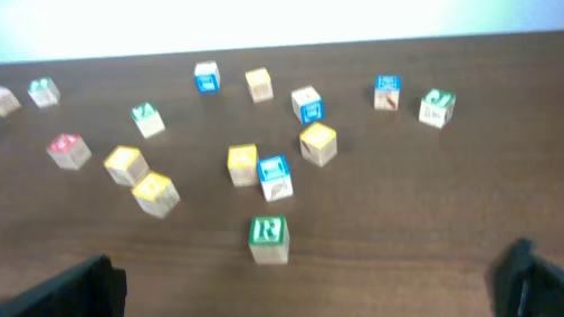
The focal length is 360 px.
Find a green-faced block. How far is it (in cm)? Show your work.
Pixel: (267, 231)
Opposite edges: (250, 232), (287, 230)
Apparent size = sqrt((287 - 250)**2 + (232 - 230)**2) = 37 px
Actual size ~ 3.3 cm
Distance = focal length * actual size / apparent size = 360 * 3.3 / 37 = 32.1 cm
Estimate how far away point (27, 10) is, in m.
0.637
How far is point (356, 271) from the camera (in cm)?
31.5
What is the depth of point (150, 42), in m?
0.660
